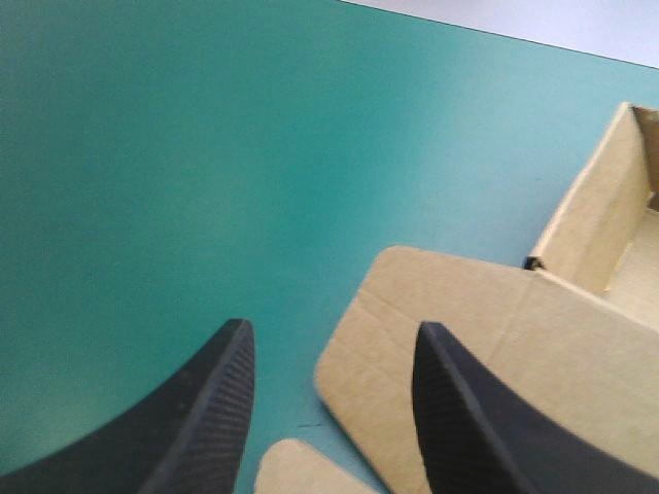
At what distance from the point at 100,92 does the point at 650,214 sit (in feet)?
1.968

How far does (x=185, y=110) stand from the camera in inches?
22.95

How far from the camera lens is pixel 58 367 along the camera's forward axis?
0.409 meters

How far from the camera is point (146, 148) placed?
21.70 inches

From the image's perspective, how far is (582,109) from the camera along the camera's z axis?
0.543 meters

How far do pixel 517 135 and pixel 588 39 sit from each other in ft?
0.659

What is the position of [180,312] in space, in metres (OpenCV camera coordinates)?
(-0.125, 0.076, 0.433)

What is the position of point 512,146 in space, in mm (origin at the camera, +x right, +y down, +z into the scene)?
(187, -78, 518)

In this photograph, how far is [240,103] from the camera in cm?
58.4

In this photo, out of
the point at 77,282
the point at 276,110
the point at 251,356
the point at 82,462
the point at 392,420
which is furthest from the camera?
the point at 276,110

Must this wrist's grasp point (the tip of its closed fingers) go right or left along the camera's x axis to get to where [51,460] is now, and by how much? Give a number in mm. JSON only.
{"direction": "left", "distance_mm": 36}

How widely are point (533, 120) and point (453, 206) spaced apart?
5.81 inches

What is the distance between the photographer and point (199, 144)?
0.550 meters

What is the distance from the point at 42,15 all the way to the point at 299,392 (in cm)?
65.6

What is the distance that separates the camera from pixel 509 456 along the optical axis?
0.225 ft

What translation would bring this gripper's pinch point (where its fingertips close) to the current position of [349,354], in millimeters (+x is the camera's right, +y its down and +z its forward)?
(14, 66, 256)

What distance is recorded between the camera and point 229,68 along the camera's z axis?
0.623m

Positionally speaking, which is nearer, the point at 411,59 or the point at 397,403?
the point at 397,403

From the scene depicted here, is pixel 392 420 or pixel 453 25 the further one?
pixel 453 25

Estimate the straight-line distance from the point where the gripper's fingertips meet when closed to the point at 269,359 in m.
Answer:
0.291

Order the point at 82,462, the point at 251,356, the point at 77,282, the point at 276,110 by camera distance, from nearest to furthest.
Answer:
the point at 82,462, the point at 251,356, the point at 77,282, the point at 276,110

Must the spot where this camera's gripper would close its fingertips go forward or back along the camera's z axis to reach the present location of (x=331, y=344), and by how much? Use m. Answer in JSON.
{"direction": "forward", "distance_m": 0.269}

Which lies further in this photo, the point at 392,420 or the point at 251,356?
the point at 392,420

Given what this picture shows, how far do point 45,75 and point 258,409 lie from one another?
1.679 feet

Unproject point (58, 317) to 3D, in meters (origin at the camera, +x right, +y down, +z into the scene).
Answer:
(-0.230, 0.080, 0.437)

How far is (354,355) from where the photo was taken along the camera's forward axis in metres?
0.376

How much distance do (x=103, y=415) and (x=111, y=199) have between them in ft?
0.714
